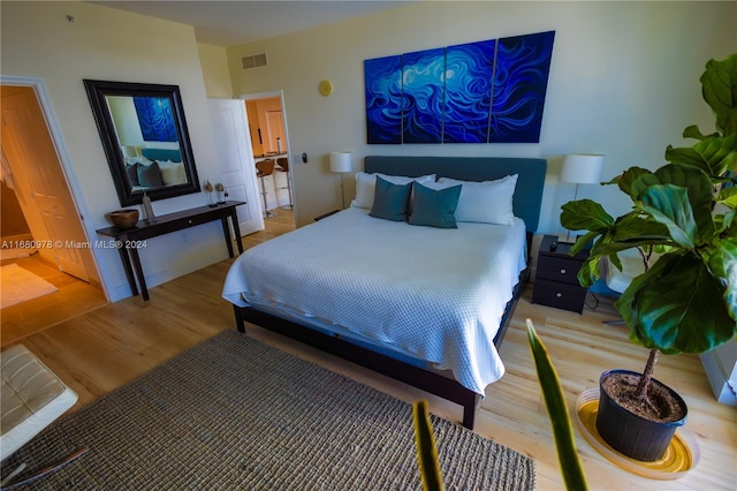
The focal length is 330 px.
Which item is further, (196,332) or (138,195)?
(138,195)

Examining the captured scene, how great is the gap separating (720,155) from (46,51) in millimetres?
4291

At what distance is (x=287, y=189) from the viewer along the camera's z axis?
701cm

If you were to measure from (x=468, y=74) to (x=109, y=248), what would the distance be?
12.6 ft

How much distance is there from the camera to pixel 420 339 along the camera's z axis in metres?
1.68

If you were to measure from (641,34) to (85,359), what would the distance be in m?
4.80

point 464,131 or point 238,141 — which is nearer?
point 464,131

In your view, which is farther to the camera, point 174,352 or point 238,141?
point 238,141

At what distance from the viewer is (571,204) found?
4.70ft

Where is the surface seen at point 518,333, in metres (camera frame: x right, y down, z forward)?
(1.16, 0.68, 2.52)

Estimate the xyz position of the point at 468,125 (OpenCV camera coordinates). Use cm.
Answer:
(98, -119, 324)

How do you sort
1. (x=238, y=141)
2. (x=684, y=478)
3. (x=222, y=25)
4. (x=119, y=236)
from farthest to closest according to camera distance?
(x=238, y=141) > (x=222, y=25) > (x=119, y=236) > (x=684, y=478)

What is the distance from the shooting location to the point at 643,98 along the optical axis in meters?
2.55

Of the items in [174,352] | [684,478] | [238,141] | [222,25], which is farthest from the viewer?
[238,141]

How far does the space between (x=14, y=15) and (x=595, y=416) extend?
479 cm

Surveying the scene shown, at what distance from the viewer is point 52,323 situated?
9.61 feet

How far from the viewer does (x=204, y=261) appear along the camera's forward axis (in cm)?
412

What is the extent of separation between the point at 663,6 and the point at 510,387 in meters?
2.88

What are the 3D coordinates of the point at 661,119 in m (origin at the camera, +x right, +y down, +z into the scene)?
(2.26, -0.97, 2.53)

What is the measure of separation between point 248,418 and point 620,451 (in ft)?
6.28

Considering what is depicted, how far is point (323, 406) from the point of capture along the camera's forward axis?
1.93 m

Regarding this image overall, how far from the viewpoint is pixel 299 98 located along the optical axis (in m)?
4.19

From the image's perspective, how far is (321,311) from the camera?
2.02 meters
